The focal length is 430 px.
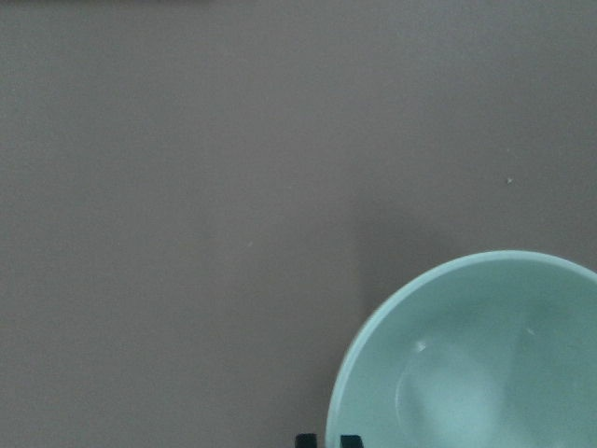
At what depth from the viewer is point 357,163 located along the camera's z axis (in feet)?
0.704

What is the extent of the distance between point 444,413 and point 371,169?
0.120m

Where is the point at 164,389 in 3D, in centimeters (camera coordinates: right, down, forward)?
(-6.1, 7.4, 19.7)

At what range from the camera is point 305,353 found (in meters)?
0.203

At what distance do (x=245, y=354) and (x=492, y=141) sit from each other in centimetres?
16.2

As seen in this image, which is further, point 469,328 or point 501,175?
point 501,175

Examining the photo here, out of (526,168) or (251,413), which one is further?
(526,168)

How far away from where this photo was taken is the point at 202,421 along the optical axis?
197mm

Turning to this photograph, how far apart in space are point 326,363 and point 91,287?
0.374 feet

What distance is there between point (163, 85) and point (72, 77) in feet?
0.143

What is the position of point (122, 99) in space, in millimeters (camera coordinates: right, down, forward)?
(-85, -61, 210)

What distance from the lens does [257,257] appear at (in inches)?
8.13

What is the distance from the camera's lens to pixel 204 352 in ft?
0.657

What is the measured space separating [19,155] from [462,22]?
0.755 feet

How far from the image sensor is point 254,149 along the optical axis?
21.2 centimetres

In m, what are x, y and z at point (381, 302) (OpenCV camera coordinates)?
(0.040, 0.037, 0.208)

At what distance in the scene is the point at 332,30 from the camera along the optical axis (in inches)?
8.70

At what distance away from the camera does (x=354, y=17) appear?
0.730 feet

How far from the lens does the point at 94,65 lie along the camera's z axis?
21.0 centimetres

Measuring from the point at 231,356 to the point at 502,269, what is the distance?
124 mm
